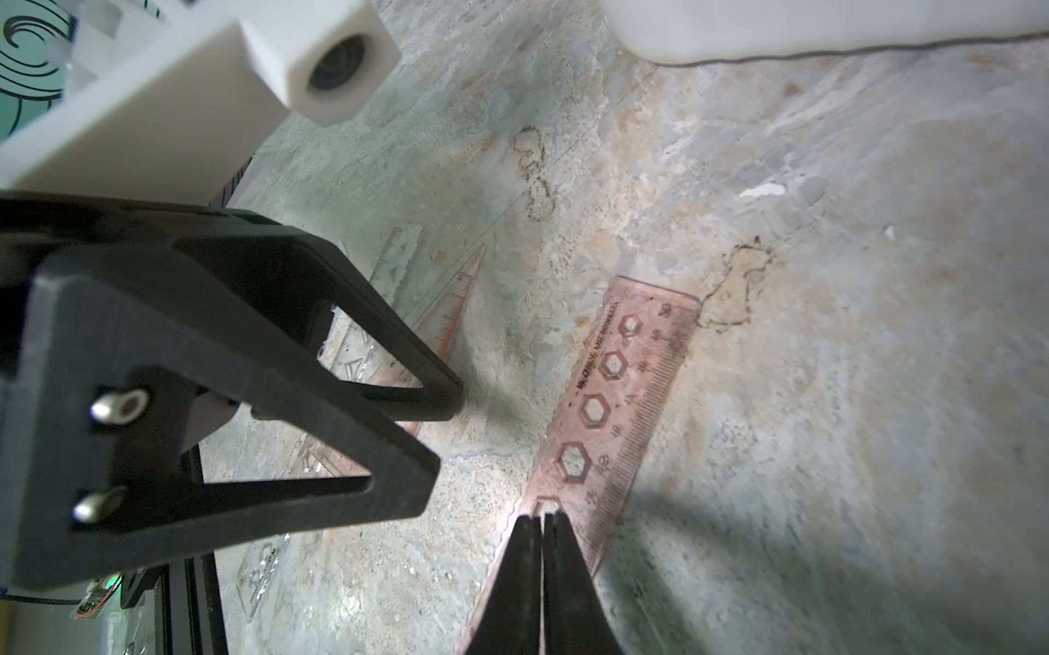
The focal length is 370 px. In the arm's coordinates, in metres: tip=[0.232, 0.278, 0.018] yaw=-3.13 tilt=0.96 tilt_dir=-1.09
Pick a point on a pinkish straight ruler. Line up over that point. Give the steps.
Pinkish straight ruler: pixel (619, 391)
Spot straight below the gripper: (536, 532)
Gap right in the picture ≈ 0.019 m
Gap up in the picture ≈ 0.036 m
Picture right, in the arm's axes = (cos(yaw), sin(yaw)) = (cos(-3.13), sin(-3.13)) = (-1.000, -0.012)
Picture up, in the arm's axes = (-sin(yaw), cos(yaw)) = (0.012, -1.000)
Move = gap right * picture right + gap up * picture up = 0.019 * (-1.000, -0.012) + 0.036 * (0.012, -1.000) = (-0.019, -0.036) m
New position = tip + move = (0.232, 0.278) + (-0.019, -0.036) = (0.213, 0.242) m
Distance to move = sqrt((-0.019)^2 + (-0.036)^2) = 0.041 m
Lined up already (within 0.02 m)? 0.041 >= 0.02, so no
